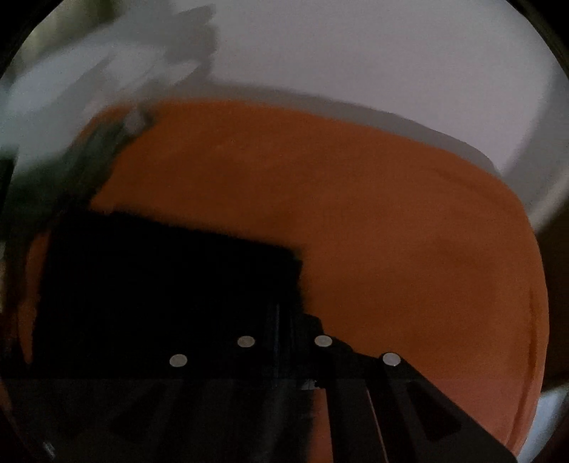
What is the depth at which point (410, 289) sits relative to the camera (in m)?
0.202

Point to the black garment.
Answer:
[167, 285]

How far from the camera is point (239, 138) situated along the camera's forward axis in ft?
1.033

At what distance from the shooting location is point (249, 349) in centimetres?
7.9

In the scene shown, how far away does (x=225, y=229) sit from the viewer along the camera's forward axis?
241 millimetres

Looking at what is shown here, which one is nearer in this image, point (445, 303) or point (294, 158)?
point (445, 303)

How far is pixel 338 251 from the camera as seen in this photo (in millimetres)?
226

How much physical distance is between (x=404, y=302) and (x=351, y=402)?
180mm

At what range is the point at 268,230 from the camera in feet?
0.786

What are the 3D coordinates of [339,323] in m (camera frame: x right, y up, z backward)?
(0.052, -0.079, -0.193)

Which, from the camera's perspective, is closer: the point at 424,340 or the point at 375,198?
the point at 424,340

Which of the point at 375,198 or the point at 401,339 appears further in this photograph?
the point at 375,198

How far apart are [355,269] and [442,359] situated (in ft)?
0.476

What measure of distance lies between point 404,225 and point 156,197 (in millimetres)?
327

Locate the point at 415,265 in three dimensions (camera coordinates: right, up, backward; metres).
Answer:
(0.147, -0.028, -0.213)

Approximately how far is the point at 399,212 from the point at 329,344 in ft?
0.707

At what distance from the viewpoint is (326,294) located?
0.677 ft

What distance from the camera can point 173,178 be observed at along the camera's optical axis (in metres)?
0.282
